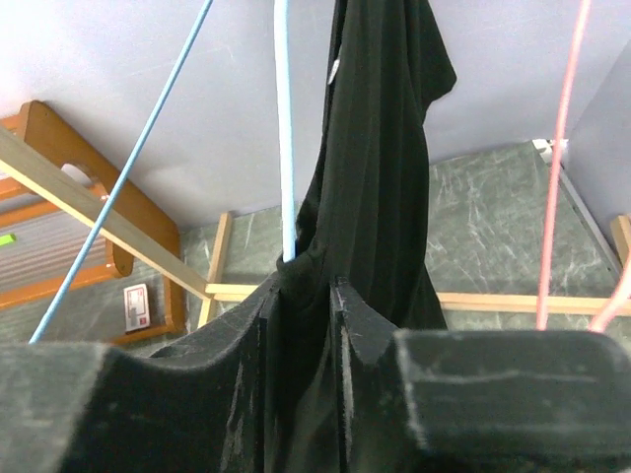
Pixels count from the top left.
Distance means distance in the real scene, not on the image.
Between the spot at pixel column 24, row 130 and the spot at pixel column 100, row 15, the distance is fourteen centimetres.
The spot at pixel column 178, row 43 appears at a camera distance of thirty-eight centimetres.
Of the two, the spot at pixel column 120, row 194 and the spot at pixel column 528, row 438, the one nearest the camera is the spot at pixel column 528, row 438.
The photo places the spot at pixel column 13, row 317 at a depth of sixty-four centimetres.
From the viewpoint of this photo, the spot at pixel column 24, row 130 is thirty-eight centimetres away.
